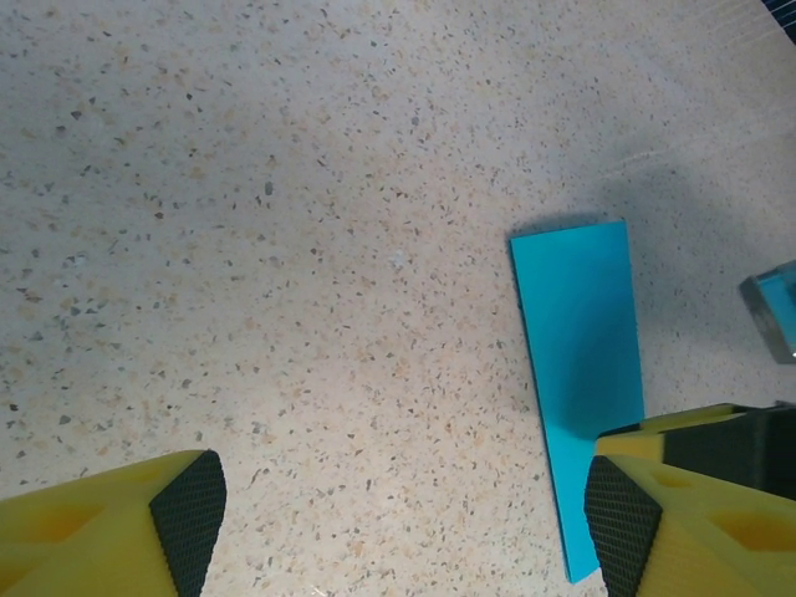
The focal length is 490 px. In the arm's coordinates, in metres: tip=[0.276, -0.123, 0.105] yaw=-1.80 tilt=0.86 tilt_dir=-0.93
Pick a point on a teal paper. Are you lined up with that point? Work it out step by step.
Teal paper: at (573, 273)
Where the gripper would land if lowered straight down: (242, 426)
Gap right in the picture ≈ 0.186 m
Gap up in the picture ≈ 0.075 m
Picture right, in the arm's axes = (cos(yaw), sin(yaw)) = (cos(-1.80), sin(-1.80)) = (-0.227, -0.974)
Picture up, in the arm's axes = (-sin(yaw), cos(yaw)) = (0.974, -0.227)
Move = gap right × picture right + gap up × picture up = 0.186 × (-0.227, -0.974) + 0.075 × (0.974, -0.227) = (0.031, -0.198) m
New position = tip + move = (0.276, -0.123) + (0.031, -0.198) = (0.307, -0.321) m
Length of the move = √(0.031² + (-0.198)²) = 0.200 m
Lined up (within 0.02 m)? 0.200 ≥ 0.02, so no
